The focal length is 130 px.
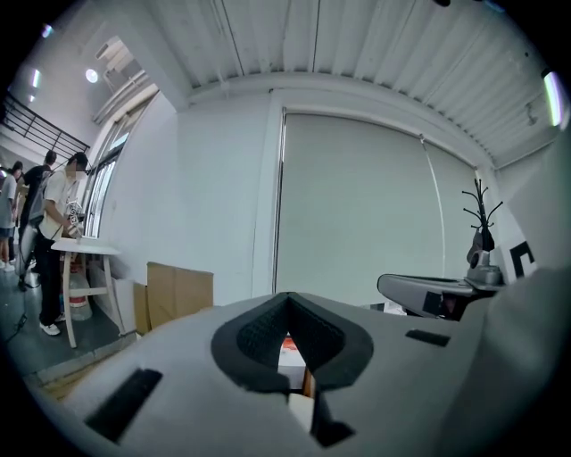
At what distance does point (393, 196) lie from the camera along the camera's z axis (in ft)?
3.289

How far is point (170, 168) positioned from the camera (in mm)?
907

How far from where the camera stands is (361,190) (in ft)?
3.340

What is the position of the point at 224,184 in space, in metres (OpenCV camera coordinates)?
(-0.418, -0.306, 0.854)

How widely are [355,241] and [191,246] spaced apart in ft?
3.905

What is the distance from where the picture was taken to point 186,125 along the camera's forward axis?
973 mm

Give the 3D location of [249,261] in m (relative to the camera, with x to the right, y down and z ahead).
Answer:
(-0.214, 0.193, 0.776)

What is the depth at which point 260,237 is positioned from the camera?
2.547ft

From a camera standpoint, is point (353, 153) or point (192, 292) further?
point (353, 153)

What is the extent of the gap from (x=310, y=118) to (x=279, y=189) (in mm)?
874

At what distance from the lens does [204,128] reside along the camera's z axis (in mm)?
946

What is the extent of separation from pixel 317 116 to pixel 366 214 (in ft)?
3.620

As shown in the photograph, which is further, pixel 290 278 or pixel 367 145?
pixel 367 145

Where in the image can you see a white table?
(84,250)

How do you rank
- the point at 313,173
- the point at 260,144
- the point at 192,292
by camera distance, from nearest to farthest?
the point at 192,292 < the point at 260,144 < the point at 313,173

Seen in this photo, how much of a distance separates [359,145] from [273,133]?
83.3 centimetres

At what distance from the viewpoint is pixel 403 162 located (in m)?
1.040

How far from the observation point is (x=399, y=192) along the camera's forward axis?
1006 millimetres
